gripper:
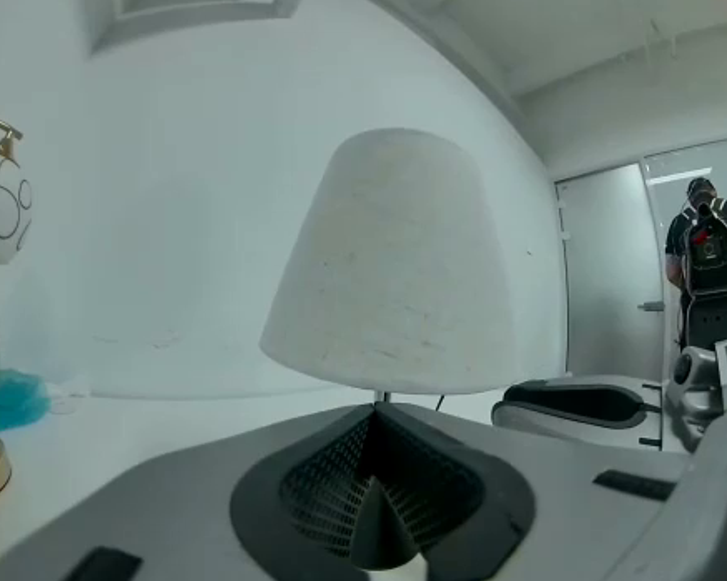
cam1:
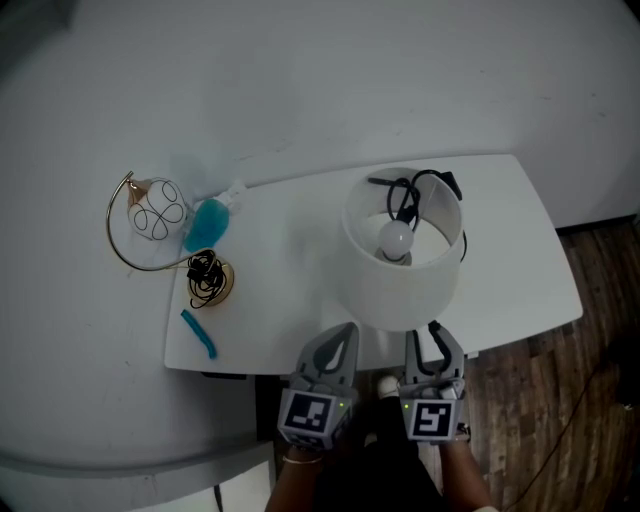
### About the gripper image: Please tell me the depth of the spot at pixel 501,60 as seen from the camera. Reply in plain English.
The spot at pixel 501,60 sits about 152 cm away.

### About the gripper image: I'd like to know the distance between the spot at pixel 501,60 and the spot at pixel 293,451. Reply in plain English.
It comes to 280 cm.

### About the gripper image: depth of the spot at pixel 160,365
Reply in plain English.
I'd say 44 cm.

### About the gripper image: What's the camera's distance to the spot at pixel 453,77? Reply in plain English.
The depth is 110 cm.

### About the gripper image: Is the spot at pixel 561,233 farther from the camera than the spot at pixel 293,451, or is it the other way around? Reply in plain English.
That's the spot at pixel 561,233.

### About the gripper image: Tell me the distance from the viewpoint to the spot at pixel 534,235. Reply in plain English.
Estimated at 147 cm.

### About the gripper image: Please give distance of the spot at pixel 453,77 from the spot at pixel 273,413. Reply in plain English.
approx 175 cm

